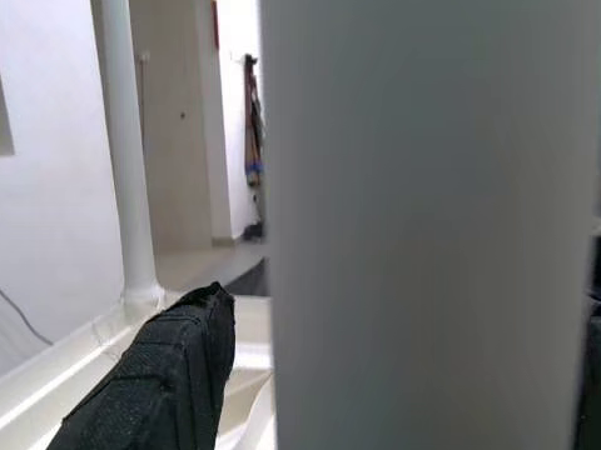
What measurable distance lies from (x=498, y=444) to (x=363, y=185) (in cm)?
4.0

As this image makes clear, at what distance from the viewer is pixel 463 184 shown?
60 mm

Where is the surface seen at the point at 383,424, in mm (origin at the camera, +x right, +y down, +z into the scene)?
(11, 26, 64)

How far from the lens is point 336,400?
0.219ft

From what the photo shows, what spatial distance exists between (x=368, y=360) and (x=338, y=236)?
0.053 feet

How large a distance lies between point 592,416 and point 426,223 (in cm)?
4.2

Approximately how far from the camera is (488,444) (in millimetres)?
65

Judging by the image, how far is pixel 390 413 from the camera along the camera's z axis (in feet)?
0.209

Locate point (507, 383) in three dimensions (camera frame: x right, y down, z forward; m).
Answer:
(0.028, 0.022, 0.067)

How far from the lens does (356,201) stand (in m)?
0.063

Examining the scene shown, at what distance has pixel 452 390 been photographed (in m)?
0.062

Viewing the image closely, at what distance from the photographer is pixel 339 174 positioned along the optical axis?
0.063 metres

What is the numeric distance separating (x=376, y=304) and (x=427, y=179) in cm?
1.7

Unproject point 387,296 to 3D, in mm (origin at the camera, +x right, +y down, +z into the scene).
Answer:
(11, 9, 62)

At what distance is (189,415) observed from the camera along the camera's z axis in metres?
0.076

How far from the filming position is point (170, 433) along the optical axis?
6.8 cm
